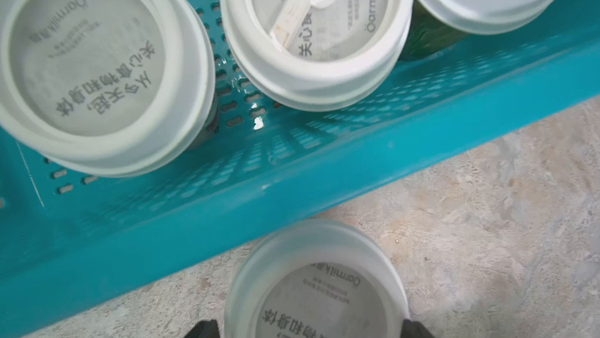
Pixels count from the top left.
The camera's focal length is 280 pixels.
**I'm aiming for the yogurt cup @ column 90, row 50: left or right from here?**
left

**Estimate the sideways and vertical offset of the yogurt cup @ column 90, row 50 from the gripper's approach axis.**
7.3 cm to the left and 8.1 cm up

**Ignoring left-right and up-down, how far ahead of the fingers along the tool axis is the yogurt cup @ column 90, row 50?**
3.5 cm

